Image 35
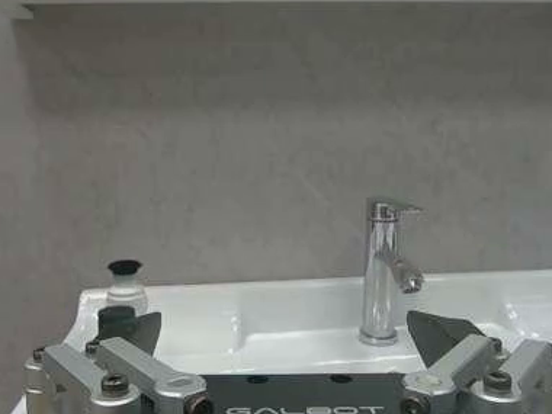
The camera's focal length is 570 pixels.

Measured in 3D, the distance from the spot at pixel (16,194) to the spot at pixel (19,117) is 0.10 m.
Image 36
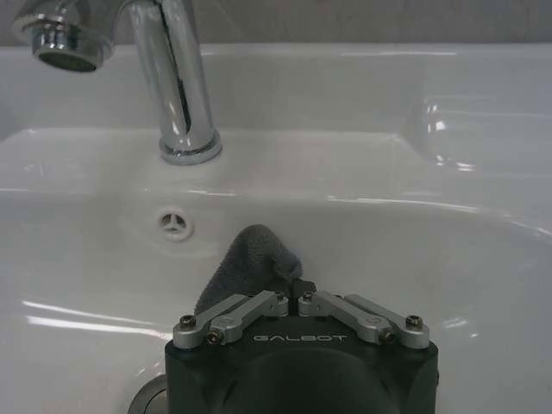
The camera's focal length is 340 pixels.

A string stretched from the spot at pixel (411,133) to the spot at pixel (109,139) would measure 0.27 m.
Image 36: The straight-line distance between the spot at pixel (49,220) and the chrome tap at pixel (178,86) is 0.15 m.
